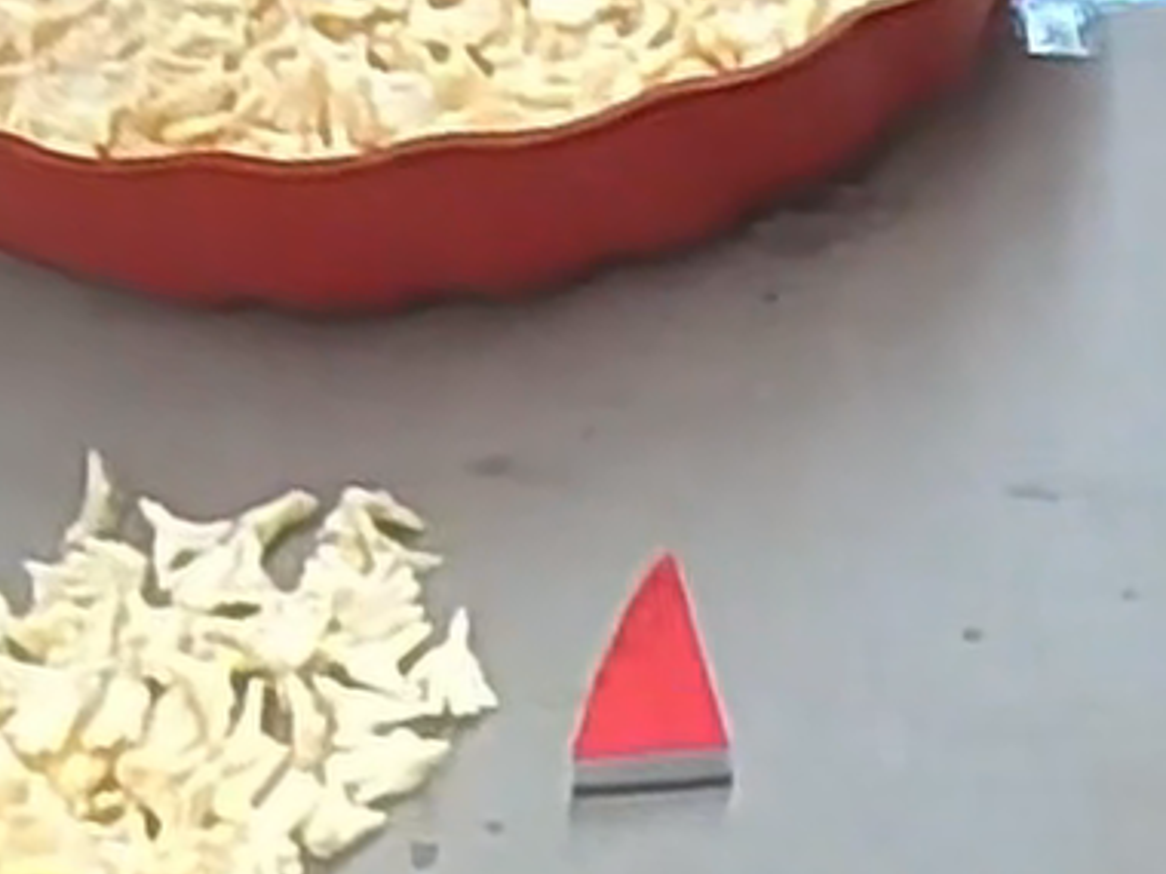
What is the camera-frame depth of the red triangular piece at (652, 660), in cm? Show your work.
Edge pixels: (661, 554), (661, 792)
Actual span across the line of sight ≈ 3.0 cm
Apparent span = 792 - 554 = 238 px
Focal length ≈ 2390 px
Depth = focal length · actual span / apparent span = 2390 · 3.0 / 238 = 30.1 cm
